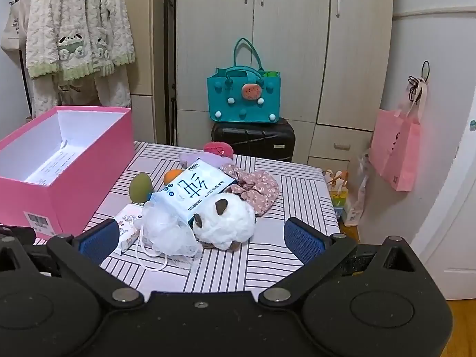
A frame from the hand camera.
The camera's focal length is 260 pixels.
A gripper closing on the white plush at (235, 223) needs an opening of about 3.1 inches.
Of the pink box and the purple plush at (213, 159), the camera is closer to the pink box.
